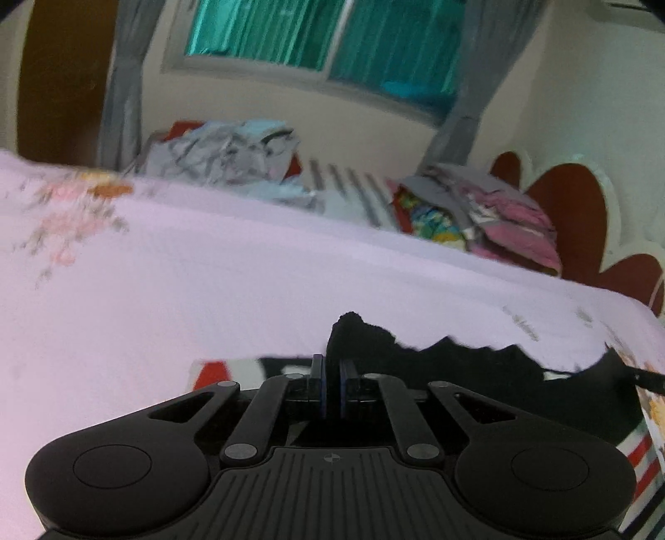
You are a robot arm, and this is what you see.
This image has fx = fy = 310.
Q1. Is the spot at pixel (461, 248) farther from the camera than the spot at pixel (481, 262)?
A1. Yes

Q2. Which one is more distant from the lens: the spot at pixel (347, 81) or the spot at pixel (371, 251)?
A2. spot at pixel (347, 81)

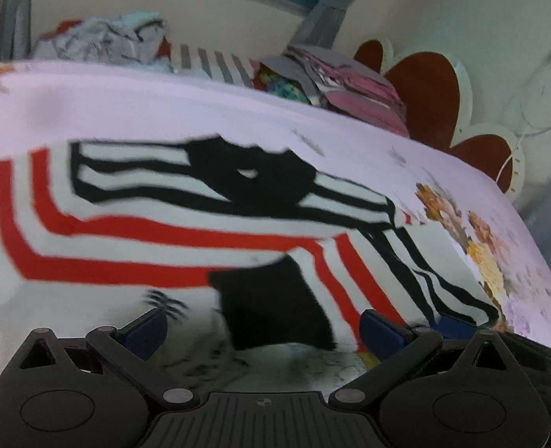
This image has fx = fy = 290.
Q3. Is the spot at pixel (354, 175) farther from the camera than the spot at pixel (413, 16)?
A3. No

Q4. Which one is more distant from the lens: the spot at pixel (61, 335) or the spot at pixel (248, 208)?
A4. spot at pixel (248, 208)

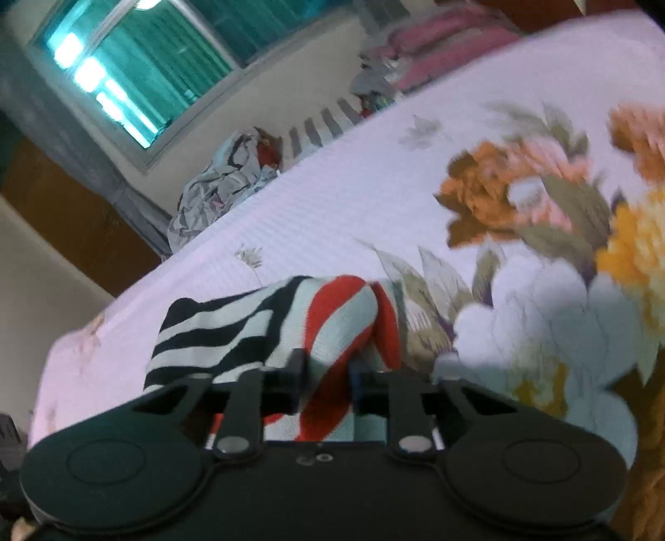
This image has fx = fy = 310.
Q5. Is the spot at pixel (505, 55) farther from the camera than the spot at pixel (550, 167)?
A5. Yes

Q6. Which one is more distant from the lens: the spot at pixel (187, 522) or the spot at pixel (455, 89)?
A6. spot at pixel (455, 89)

